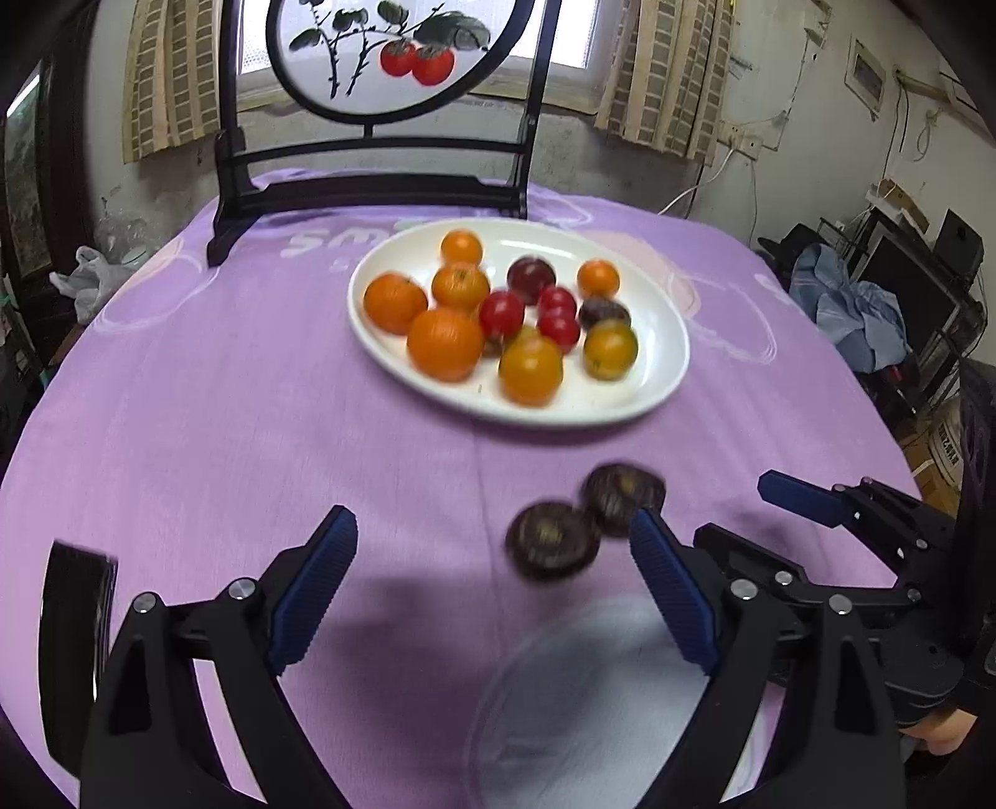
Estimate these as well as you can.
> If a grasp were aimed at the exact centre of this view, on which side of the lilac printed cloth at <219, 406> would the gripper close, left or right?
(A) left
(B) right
(B)
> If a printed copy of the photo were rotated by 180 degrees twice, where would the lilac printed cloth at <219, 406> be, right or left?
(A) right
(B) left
(B)
